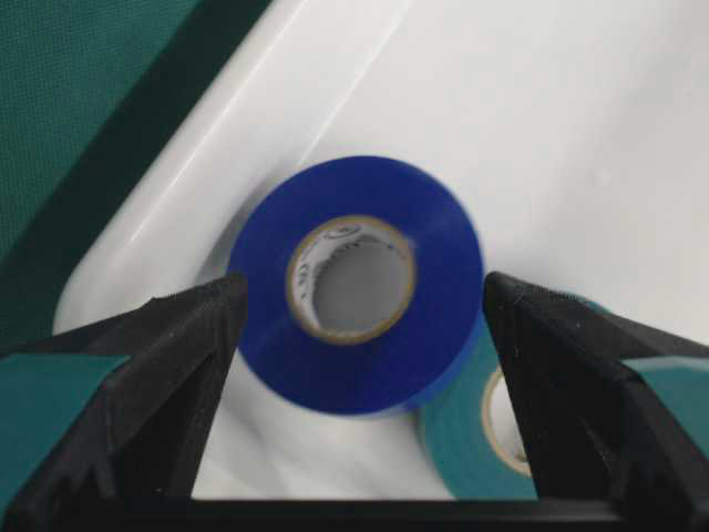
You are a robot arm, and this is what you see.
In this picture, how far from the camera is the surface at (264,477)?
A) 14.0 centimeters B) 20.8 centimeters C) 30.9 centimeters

B

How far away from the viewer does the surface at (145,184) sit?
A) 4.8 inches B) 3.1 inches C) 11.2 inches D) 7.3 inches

D

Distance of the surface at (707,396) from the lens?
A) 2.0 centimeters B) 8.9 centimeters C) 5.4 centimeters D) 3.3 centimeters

B

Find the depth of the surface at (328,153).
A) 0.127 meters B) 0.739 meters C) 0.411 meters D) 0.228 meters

D

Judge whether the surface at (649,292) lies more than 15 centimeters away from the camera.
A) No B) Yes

B

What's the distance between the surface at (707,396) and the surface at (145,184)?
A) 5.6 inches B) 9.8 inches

A

